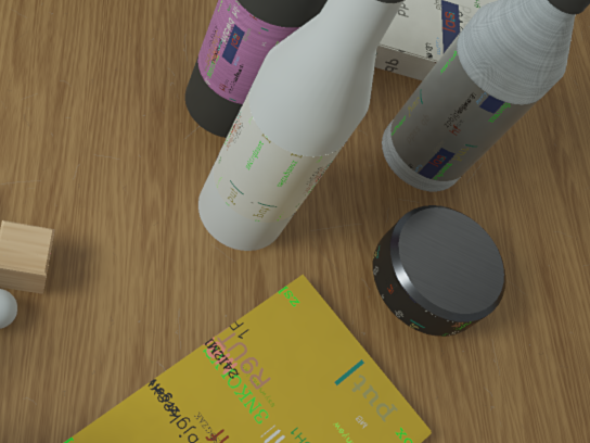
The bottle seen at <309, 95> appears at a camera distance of 38.6 cm.
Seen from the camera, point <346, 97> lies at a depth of 38.8 cm.
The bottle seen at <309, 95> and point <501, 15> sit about 16.2 cm from each other.
